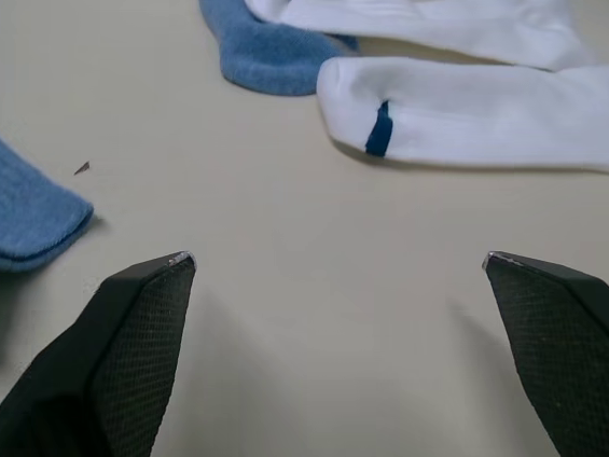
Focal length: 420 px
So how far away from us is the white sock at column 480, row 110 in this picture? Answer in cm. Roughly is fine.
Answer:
Around 18cm.
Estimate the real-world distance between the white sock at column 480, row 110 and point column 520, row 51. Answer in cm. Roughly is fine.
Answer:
Around 8cm.
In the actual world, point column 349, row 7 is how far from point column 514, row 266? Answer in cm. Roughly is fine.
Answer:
Around 18cm.
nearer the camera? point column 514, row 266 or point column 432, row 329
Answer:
Point column 514, row 266.
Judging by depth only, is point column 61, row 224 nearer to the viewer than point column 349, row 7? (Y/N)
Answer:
Y.
